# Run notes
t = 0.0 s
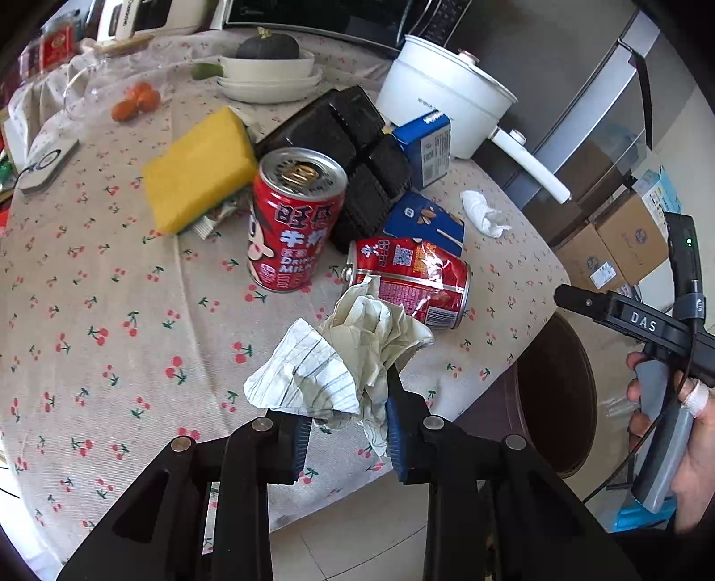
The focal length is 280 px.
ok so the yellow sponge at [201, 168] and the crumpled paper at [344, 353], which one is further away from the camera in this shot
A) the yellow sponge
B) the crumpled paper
A
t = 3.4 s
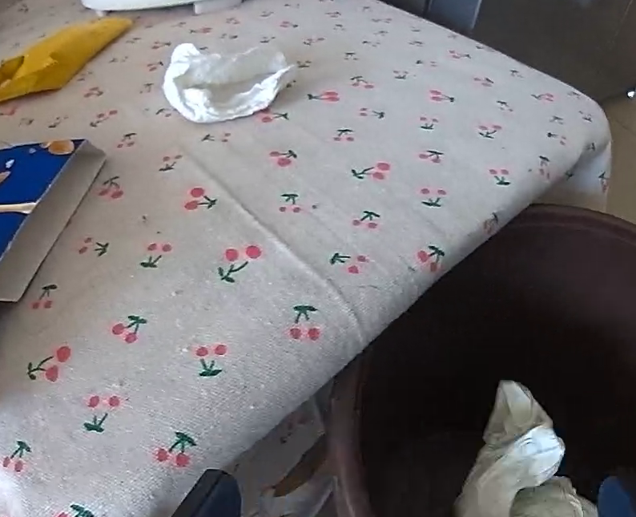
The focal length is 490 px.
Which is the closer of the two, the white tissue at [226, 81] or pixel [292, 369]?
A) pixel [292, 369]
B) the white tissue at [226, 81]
A
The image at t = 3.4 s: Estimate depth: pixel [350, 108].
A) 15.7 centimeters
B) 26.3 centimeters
B
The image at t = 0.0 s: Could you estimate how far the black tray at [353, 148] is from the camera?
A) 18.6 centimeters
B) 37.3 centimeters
A
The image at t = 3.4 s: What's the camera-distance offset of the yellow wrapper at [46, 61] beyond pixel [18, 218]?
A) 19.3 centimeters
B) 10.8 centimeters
B
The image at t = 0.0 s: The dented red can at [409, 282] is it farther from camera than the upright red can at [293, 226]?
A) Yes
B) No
A
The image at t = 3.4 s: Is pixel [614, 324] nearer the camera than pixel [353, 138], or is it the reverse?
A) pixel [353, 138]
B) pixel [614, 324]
A
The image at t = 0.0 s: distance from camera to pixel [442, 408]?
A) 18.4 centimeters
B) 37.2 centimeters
A
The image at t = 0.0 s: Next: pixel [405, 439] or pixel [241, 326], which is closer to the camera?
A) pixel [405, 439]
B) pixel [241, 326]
A
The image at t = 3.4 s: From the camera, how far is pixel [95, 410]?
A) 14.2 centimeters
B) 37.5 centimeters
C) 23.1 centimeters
A
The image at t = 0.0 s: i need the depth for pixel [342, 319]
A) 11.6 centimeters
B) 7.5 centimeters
A
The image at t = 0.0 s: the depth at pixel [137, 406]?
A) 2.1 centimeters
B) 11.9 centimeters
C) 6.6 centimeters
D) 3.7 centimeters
B
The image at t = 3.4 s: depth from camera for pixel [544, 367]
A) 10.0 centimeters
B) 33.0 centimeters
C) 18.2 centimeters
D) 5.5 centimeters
B
